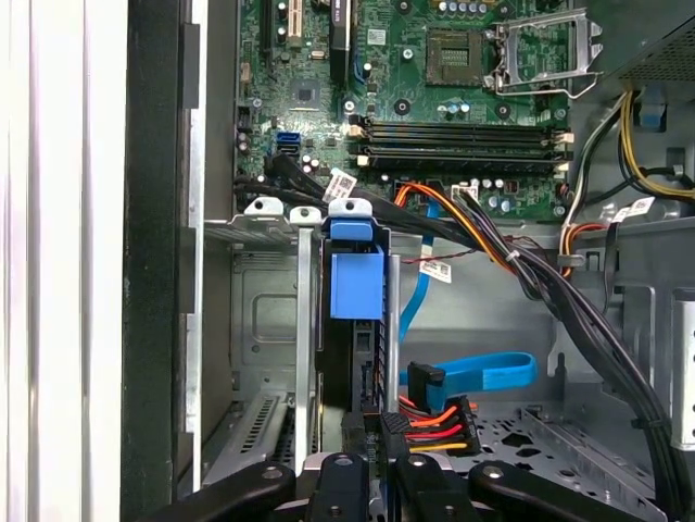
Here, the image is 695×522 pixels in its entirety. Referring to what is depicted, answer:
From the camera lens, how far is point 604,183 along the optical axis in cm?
33.2

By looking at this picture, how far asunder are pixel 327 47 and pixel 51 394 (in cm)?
33.5

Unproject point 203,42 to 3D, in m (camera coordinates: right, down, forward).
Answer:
(-0.054, -0.085, 0.162)

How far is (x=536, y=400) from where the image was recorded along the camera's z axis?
339 mm

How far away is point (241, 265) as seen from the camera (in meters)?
0.324

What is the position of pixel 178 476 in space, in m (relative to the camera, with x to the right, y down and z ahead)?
(-0.062, 0.078, 0.159)

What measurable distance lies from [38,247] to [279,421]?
0.232 metres

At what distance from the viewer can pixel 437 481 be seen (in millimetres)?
102

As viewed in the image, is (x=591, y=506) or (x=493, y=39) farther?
(x=493, y=39)

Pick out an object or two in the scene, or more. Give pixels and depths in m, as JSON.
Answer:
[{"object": "metal drive cage", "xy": [305, 326], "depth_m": 0.176}, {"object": "disk", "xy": [357, 285], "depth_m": 0.174}]

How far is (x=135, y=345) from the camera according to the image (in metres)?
0.154

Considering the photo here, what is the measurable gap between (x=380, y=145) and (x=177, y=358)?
8.43 inches

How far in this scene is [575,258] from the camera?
29.1cm

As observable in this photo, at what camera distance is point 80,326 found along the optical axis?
0.328m

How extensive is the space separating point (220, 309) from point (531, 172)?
24.5 cm

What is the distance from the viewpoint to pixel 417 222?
257 mm

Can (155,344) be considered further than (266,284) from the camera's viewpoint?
No
